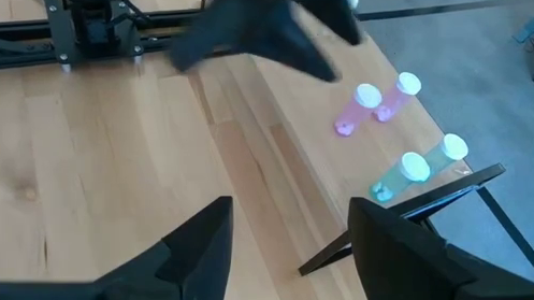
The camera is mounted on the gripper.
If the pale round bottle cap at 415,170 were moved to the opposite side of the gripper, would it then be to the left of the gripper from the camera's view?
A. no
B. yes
B
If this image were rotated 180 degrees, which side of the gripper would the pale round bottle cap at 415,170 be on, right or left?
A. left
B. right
A
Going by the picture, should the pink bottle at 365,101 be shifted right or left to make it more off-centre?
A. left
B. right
B
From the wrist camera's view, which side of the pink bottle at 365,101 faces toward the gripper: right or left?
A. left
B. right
A
